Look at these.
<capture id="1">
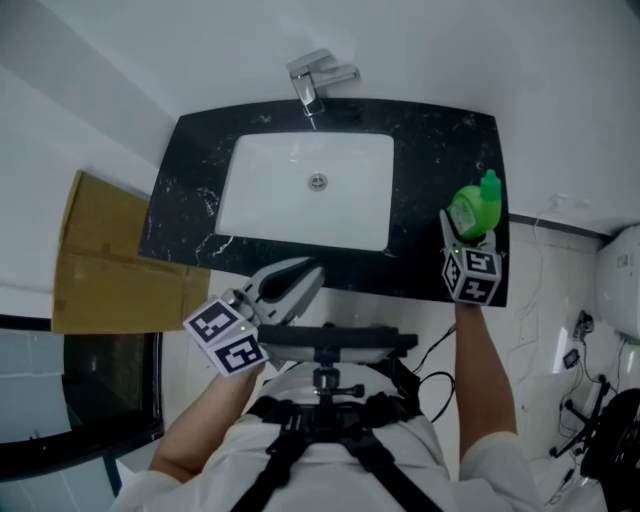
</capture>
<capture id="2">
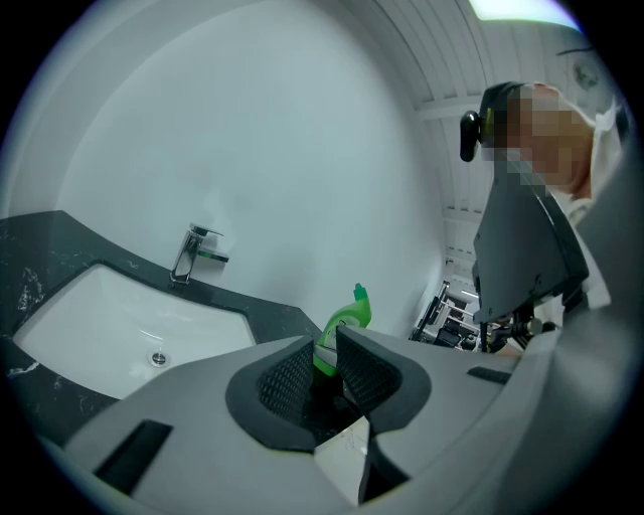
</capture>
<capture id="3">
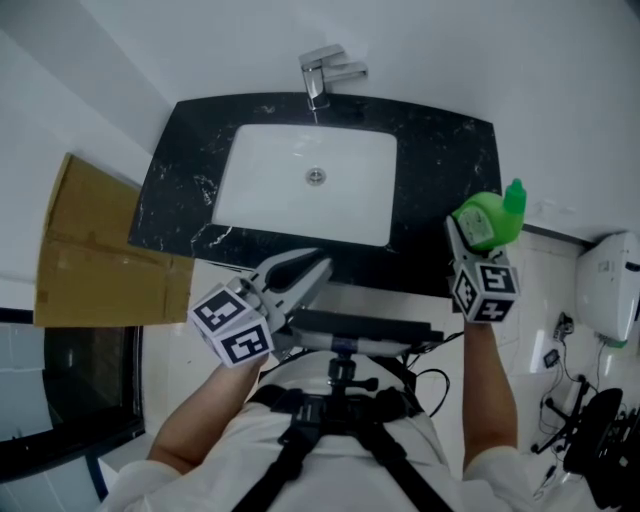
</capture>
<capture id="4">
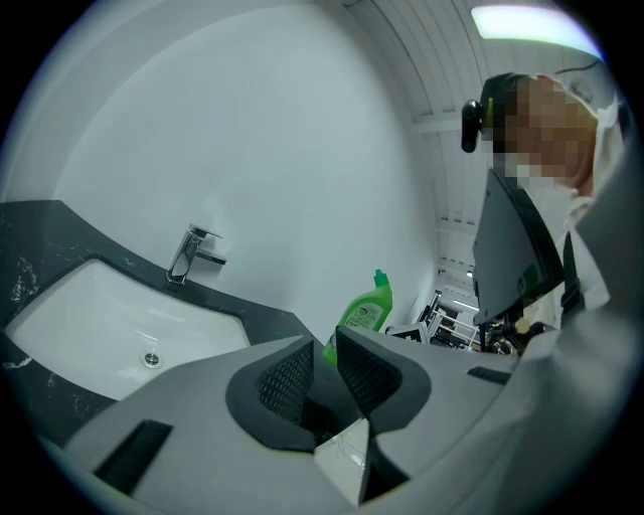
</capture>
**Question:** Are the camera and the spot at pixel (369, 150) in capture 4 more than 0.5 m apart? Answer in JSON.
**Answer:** {"answer": true}

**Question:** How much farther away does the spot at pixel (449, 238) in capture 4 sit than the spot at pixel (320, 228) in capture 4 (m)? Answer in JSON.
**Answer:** {"answer_m": 1.834}

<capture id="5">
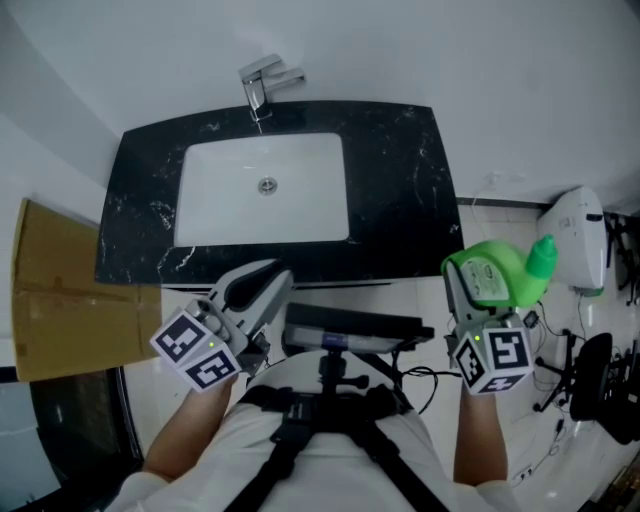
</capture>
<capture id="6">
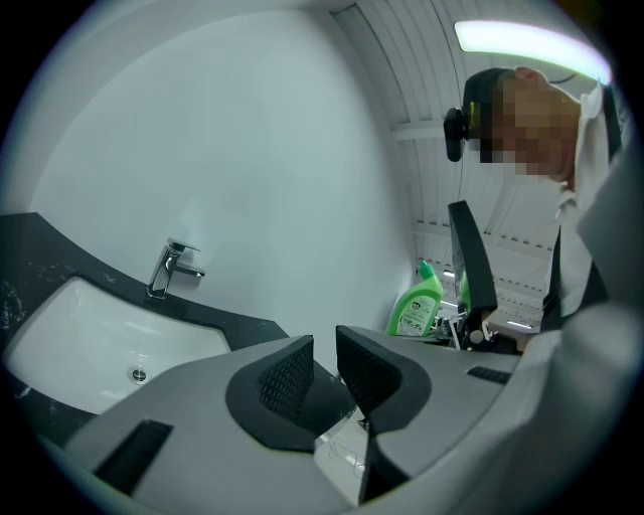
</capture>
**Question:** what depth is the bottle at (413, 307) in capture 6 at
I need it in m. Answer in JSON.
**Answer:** {"answer_m": 0.271}

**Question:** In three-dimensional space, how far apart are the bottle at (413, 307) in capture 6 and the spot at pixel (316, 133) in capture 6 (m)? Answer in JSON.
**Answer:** {"answer_m": 0.803}

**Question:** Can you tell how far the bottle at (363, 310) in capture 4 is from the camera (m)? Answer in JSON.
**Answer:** {"answer_m": 0.303}

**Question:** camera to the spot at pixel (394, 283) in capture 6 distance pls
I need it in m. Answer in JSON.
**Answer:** {"answer_m": 2.314}

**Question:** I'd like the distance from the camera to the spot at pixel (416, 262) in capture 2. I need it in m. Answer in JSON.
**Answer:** {"answer_m": 1.662}

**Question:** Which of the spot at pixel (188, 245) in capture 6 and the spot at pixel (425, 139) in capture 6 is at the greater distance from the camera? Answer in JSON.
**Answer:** {"answer": "spot at pixel (425, 139) in capture 6"}

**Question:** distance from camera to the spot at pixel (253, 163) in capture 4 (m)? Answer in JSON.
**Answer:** {"answer_m": 0.430}

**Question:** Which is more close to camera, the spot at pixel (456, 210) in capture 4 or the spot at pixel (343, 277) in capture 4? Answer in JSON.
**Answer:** {"answer": "spot at pixel (343, 277) in capture 4"}

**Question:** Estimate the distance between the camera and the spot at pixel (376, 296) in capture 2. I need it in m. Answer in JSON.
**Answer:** {"answer_m": 1.200}

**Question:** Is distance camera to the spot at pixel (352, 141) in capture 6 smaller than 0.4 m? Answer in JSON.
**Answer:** {"answer": false}

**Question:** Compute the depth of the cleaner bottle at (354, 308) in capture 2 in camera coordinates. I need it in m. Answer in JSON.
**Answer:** {"answer_m": 0.338}

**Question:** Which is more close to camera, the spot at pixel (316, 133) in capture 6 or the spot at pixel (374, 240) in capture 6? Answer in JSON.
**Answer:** {"answer": "spot at pixel (316, 133) in capture 6"}

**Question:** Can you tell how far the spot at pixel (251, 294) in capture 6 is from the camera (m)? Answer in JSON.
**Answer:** {"answer_m": 0.579}

